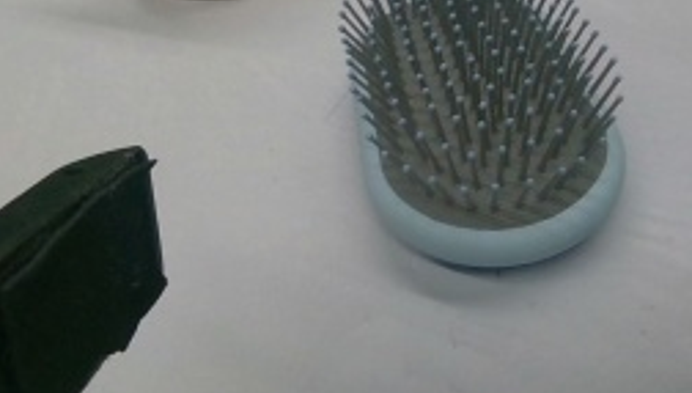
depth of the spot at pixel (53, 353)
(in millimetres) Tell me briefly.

Maybe 69 millimetres.

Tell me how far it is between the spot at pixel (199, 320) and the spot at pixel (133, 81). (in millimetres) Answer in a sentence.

They're about 127 millimetres apart.

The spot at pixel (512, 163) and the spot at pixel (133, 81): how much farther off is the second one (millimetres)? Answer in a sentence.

The spot at pixel (133, 81) sits 105 millimetres further back.

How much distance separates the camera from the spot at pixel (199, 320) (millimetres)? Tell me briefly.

Looks like 164 millimetres.

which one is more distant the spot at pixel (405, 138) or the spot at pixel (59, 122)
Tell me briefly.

the spot at pixel (59, 122)

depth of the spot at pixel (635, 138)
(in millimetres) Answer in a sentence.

The spot at pixel (635, 138) sits about 171 millimetres away.

